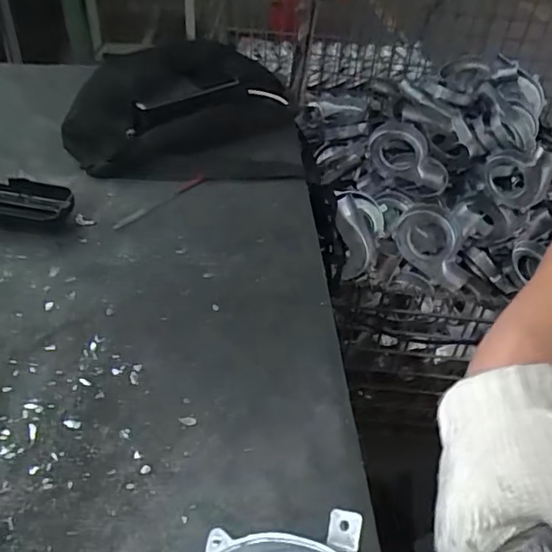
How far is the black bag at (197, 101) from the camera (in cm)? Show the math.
Edge pixels: (61, 127), (296, 127)
True size ≈ 26.6 cm
Apparent size = 296 - 61 = 235 px
Focal length ≈ 550 px
Distance from the camera = focal length * true size / apparent size = 550 * 26.6 / 235 = 62.3 cm
